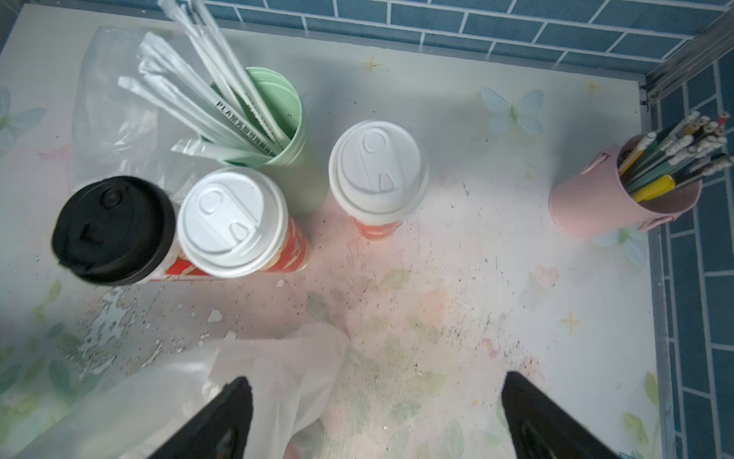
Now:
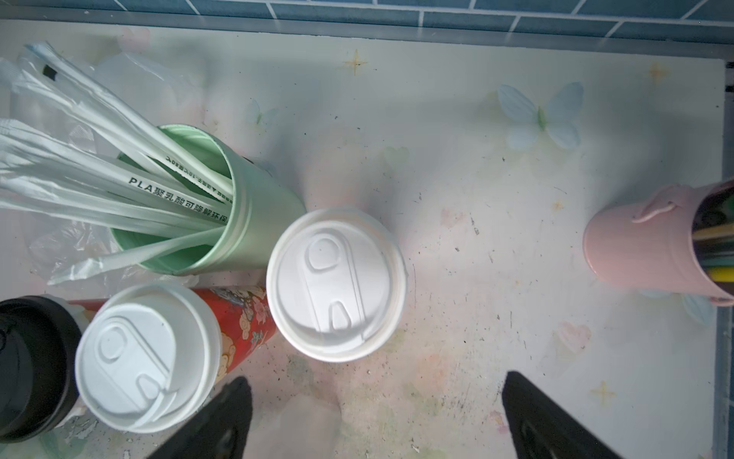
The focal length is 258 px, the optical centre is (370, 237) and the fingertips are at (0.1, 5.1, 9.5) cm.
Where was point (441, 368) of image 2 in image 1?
[440, 302]
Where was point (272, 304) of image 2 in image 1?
[335, 176]
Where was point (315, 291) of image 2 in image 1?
[368, 164]
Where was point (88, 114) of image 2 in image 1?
[206, 44]
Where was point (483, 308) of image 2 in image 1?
[474, 253]
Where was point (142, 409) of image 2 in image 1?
[232, 247]
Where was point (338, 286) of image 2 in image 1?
[385, 162]
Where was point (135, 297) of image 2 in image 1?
[230, 171]
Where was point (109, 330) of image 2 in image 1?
[209, 192]
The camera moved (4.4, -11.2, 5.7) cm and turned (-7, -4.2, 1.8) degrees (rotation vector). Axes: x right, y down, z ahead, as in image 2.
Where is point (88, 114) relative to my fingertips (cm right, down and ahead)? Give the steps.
Match in image 1: (206, 44)
Lens distortion: small
Without the rotation = (206, 44) rotated by (7, 4.2, -1.8) degrees = (210, 6)
Shift in x = 210 - 88 = 122 px
Pixels from centre = 210 - 370 = -160 px
Depth = (focal length × move right - pixels from centre × move ahead) / shift = (258 × 4.4 - (-160) × 5.7) / 122 = (1135.2 - (-912)) / 122 = 2047.2 / 122 = 16.8 cm
Right of the camera ≈ -18.4 cm
Down from the camera ≈ -7.5 cm
From the fingertips = (right, down, depth) - fingertips = (-18.4, -7.5, 16.8) - (0.1, 5.1, 9.5) = (-18.5, -12.6, 7.3) cm
Would the fingertips close on that exact spot? no
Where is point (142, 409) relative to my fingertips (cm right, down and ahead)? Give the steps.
Match in image 1: (232, 247)
Lens distortion: small
Without the rotation = (232, 247) rotated by (7, 4.2, -1.8) degrees = (255, 220)
Shift in y = 220 - 409 = -189 px
Pixels from centre = 220 - 237 = -17 px
Depth = (focal length × move down - pixels from centre × move ahead) / shift = (258 × (-11.2) - (-17) × 5.7) / (-189) = (-2889.6 - (-96.9)) / (-189) = -2792.7 / (-189) = 14.8 cm
Right of the camera ≈ -13.2 cm
Down from the camera ≈ 9.2 cm
From the fingertips = (right, down, depth) - fingertips = (-13.2, 9.2, 14.8) - (0.1, 5.1, 9.5) = (-13.3, 4.1, 5.3) cm
Would the fingertips close on that exact spot? no
